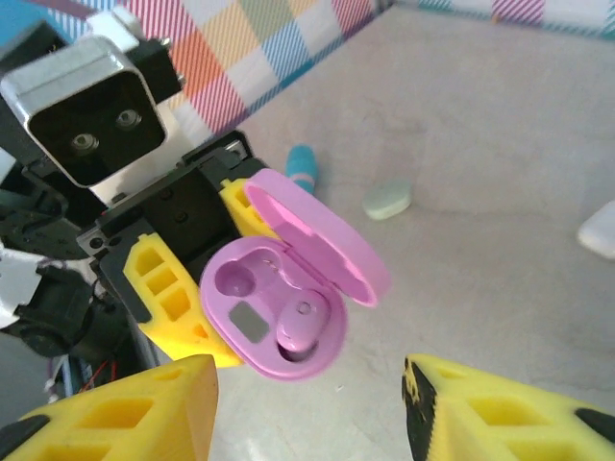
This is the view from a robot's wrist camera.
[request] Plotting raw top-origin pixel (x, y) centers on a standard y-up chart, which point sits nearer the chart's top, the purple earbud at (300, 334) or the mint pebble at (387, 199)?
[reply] The purple earbud.
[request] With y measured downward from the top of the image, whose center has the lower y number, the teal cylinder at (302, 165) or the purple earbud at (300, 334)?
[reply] The teal cylinder.
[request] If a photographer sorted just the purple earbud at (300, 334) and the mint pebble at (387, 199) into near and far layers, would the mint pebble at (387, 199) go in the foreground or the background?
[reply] The background.
